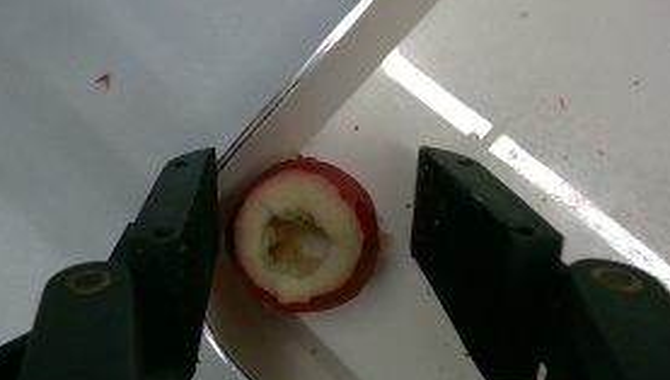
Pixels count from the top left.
<question>Quick one: depth of the point at <170, 1>?</question>
<answer>12.7cm</answer>
<question>How distant is the point at <576, 25> from the point at <81, 35>?</question>
<answer>11.9cm</answer>
<question>In this picture, how far from the camera is the point at <81, 35>?</question>
<answer>12.9cm</answer>
<question>Report the depth value at the point at <666, 226>.</question>
<answer>11.4cm</answer>
<question>Camera distance of the point at <576, 25>?</question>
<answer>11.6cm</answer>
